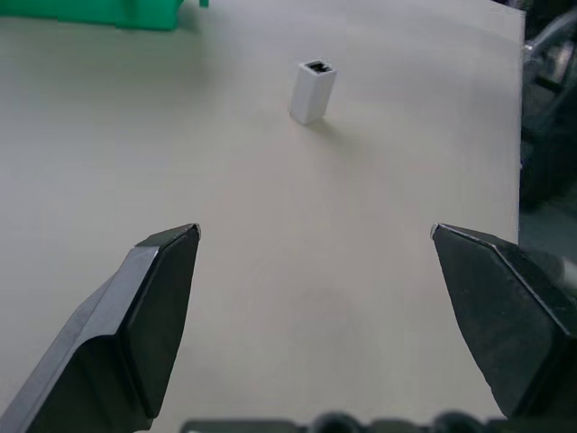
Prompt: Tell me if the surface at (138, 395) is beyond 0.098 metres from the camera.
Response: no

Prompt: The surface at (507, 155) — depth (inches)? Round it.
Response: ~10 inches

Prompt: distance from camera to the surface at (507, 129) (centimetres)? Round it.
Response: ~28 centimetres

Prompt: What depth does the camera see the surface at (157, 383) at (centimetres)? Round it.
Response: ~7 centimetres

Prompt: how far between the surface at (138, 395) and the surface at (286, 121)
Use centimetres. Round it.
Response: ~19 centimetres

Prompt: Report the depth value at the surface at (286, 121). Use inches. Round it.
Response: ~9 inches

